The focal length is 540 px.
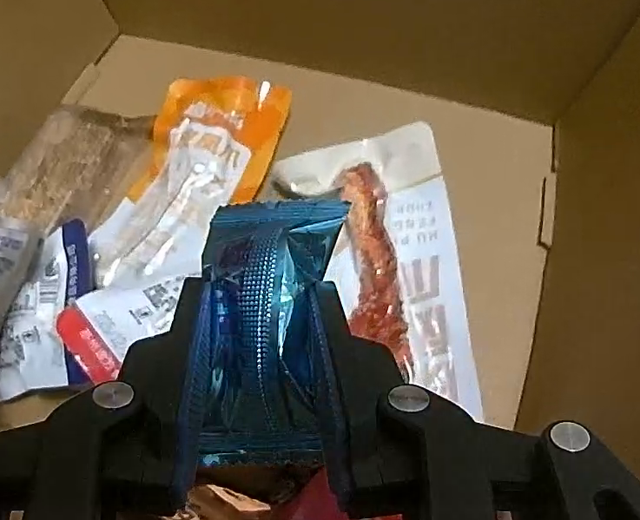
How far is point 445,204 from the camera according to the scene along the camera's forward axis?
21.6 centimetres

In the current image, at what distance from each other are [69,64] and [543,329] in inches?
10.70

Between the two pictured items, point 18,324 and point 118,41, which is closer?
point 18,324

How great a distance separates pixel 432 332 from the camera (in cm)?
19.5

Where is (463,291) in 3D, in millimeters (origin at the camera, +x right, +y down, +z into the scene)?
(60, 14, 220)

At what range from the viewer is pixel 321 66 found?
0.876 ft

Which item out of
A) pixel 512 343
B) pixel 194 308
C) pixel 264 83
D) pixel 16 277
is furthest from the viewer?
pixel 264 83

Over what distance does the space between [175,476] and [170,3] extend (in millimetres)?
255

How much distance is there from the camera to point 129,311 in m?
0.183

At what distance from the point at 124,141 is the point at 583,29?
0.712ft

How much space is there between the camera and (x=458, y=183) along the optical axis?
0.791 feet

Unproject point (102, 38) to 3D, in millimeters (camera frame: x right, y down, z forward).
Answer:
(-127, -127, 274)

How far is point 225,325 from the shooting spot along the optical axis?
0.116 metres

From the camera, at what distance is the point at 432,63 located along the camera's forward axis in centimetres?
24.1

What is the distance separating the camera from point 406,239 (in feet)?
0.691

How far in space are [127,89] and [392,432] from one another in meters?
0.253

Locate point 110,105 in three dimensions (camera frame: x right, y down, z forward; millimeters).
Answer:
(-115, -83, 268)

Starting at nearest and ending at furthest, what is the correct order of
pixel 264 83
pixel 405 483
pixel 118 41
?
pixel 405 483 < pixel 264 83 < pixel 118 41

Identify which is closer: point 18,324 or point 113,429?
point 113,429

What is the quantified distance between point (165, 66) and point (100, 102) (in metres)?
0.043

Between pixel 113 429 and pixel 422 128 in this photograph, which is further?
pixel 422 128

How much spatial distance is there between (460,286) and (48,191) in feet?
0.595

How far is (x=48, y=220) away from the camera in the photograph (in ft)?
0.690
